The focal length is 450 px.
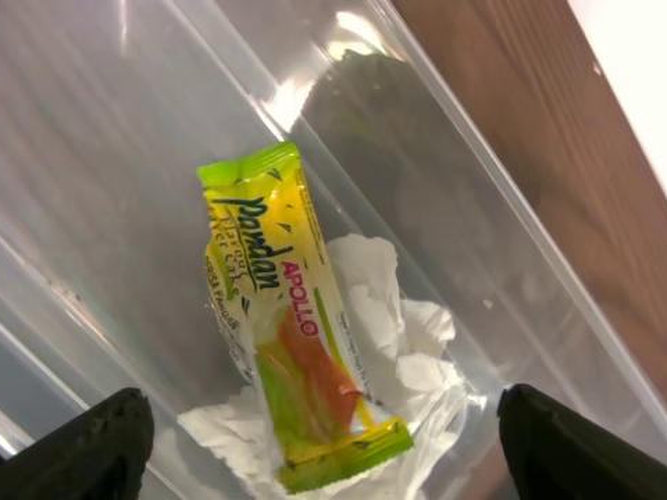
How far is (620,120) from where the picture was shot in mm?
302

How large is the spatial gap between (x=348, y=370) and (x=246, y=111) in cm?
12.4

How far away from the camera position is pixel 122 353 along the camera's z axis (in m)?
0.181

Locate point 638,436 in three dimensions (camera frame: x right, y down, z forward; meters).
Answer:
(0.200, 0.123, 0.298)

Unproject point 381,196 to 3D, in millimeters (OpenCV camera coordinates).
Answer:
(24, -28, 233)

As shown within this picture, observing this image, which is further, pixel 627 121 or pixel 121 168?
pixel 627 121

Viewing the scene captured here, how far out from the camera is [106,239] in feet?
0.596

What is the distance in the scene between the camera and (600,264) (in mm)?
291

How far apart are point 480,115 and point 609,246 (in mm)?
125

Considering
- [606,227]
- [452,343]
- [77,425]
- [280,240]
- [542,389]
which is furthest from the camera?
[606,227]

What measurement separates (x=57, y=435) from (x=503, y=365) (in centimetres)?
23.8

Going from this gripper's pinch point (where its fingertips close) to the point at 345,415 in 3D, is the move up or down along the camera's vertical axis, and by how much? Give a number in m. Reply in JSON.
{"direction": "down", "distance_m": 0.028}

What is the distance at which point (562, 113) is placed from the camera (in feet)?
0.932

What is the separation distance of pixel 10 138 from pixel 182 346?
0.350 ft

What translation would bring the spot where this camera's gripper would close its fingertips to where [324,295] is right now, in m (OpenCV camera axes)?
(0.000, -0.017, 0.078)

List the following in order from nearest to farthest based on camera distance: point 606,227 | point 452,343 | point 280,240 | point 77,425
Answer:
point 77,425
point 280,240
point 452,343
point 606,227

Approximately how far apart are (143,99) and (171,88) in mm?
13

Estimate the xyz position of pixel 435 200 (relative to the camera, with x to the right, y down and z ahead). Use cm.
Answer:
(5.5, -2.7, 24.6)

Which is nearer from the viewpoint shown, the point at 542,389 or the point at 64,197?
the point at 64,197

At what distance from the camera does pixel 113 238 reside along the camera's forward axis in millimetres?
183

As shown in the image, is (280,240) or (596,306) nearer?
(280,240)

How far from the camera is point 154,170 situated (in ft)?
0.627

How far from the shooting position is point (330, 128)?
0.224m

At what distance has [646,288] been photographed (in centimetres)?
30.6

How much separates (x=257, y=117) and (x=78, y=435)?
16.5 centimetres

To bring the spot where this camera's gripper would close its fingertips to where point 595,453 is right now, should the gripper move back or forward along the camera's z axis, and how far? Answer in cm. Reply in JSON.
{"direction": "back", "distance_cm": 3.1}

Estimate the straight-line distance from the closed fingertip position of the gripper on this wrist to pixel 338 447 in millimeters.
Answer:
78
